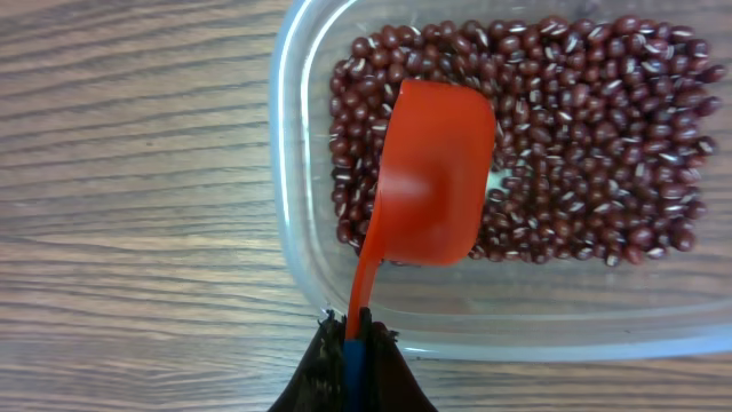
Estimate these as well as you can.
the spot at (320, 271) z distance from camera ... 18 cm
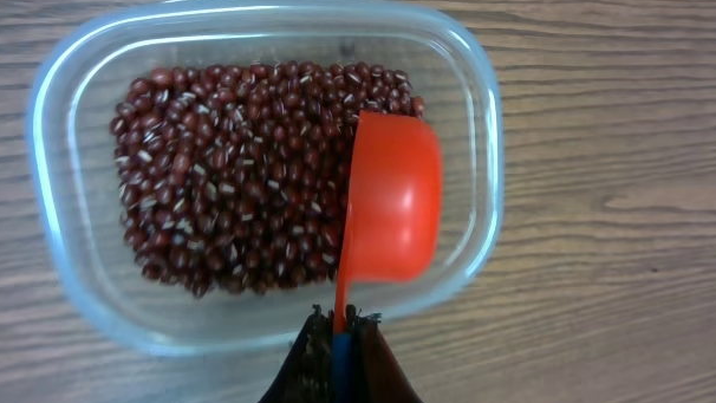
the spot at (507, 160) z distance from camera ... 24 cm
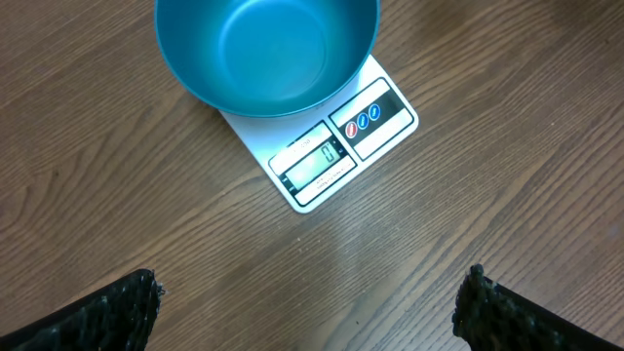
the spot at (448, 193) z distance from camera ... 32 cm
